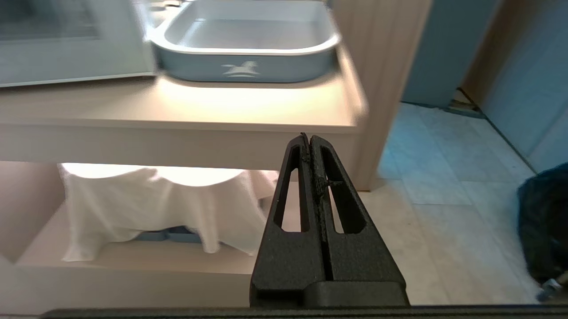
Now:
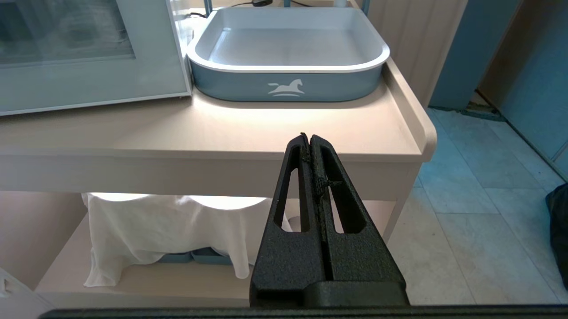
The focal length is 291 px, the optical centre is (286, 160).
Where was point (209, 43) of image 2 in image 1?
[180, 30]
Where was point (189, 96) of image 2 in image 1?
[152, 76]
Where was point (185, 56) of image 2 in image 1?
[149, 39]
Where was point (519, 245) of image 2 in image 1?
[489, 234]
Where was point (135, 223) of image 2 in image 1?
[111, 200]
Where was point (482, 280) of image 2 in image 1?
[452, 266]
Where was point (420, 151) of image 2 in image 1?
[353, 123]
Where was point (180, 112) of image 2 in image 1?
[145, 90]
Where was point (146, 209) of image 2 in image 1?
[121, 186]
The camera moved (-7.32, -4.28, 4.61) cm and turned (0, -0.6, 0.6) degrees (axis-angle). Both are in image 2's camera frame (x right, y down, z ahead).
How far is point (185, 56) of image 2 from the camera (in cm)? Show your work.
In image 1: (149, 39)
Lens distortion: small
With the camera's turn undone = (149, 39) rotated by (0, 0.6, -0.6) degrees = (151, 41)
Shift in x = 151 - 185 = -34 px
Pixels from centre = 151 - 286 = -135 px
Depth = (focal length * move right - pixels from centre * move ahead) / shift = (291 * (-7.32) - (-135) * 4.61) / (-34) = (-2130.12 - (-622.35)) / (-34) = -1507.77 / (-34) = 44.3 cm
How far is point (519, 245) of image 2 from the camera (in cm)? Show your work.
In image 1: (489, 234)
Lens distortion: small
With the camera's turn undone = (489, 234) rotated by (0, 0.6, -0.6) degrees = (494, 232)
Shift in x = 494 - 519 = -25 px
Pixels from centre = 494 - 286 = 208 px
Depth = (focal length * move right - pixels from centre * move ahead) / shift = (291 * (-7.32) - 208 * 4.61) / (-25) = (-2130.12 - 958.88) / (-25) = -3089 / (-25) = 123.6 cm
